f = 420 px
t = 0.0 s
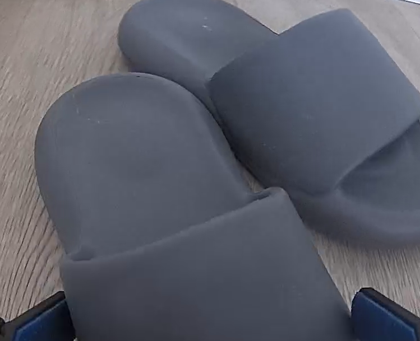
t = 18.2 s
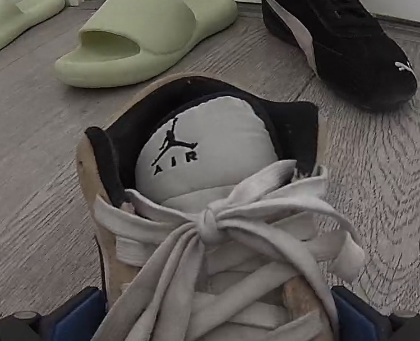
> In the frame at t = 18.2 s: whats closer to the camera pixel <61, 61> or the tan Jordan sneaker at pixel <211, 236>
tan Jordan sneaker at pixel <211, 236>
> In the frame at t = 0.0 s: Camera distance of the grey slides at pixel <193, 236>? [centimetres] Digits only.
11.6
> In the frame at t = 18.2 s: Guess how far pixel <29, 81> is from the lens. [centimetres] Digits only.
46.9
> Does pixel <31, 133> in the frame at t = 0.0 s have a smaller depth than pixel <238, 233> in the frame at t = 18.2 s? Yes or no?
no
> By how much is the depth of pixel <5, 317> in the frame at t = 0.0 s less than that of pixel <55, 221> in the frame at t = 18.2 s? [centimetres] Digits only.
10.1
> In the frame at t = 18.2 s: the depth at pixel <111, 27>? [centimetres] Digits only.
40.6
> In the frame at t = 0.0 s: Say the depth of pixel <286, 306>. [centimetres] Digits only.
11.3
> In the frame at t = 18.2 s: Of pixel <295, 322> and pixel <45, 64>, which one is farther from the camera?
pixel <45, 64>
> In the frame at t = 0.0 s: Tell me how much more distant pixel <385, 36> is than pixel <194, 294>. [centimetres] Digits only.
25.5
